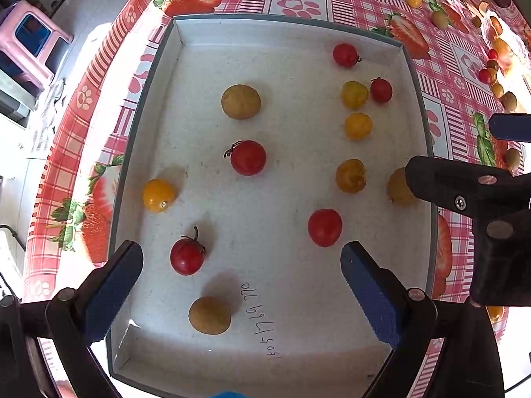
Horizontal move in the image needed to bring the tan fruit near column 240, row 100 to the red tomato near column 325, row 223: right.
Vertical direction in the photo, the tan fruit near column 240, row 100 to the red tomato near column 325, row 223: down.
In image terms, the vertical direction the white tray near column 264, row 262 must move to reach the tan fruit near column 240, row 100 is up.
